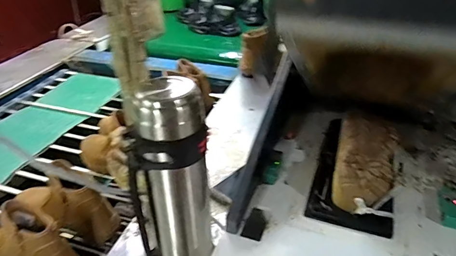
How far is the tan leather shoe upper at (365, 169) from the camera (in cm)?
70.1
